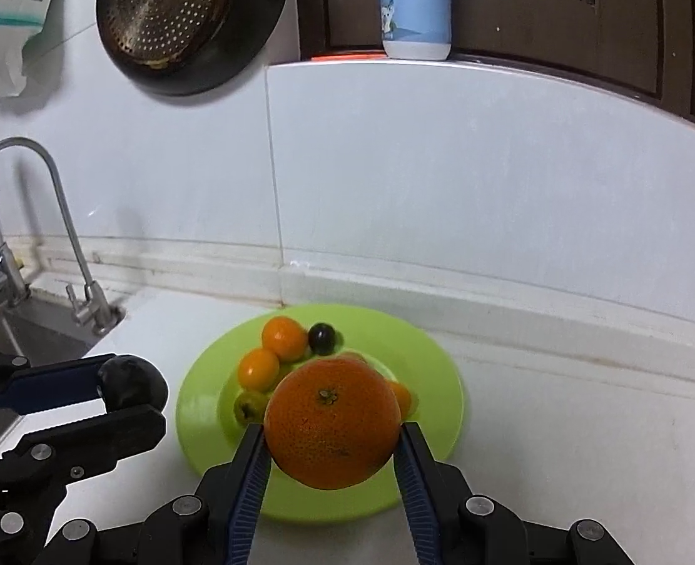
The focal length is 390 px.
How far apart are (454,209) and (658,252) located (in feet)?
0.657

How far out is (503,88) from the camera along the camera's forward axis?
256 millimetres

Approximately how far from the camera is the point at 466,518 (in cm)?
6.6

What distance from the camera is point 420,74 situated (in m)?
0.271

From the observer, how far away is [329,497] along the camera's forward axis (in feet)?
0.670

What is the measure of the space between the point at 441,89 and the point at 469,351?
232 millimetres

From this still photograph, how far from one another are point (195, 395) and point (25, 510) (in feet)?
0.735

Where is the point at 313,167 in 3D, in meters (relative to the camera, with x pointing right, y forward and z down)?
(-0.030, 0.339, -0.105)

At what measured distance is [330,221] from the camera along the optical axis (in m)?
0.361

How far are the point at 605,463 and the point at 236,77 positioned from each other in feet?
1.480

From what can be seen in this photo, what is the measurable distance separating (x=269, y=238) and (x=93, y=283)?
0.223 meters

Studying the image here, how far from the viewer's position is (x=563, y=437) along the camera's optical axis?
25.1 cm

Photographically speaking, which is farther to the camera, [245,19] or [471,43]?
[471,43]

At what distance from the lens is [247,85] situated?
12.32 inches

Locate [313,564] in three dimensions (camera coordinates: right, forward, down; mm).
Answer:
(-19, 178, 161)

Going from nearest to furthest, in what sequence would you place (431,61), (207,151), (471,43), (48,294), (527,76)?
(527,76) → (431,61) → (471,43) → (207,151) → (48,294)

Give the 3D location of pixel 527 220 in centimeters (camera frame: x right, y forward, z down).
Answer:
(15.4, 30.2, -5.6)

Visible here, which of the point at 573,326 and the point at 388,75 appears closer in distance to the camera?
the point at 388,75

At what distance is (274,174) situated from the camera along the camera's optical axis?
1.158ft

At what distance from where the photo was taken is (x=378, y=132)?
1.003 ft

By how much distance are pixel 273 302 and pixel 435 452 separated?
24.4 cm

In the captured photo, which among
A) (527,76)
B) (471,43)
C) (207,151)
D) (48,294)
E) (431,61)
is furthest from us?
(48,294)
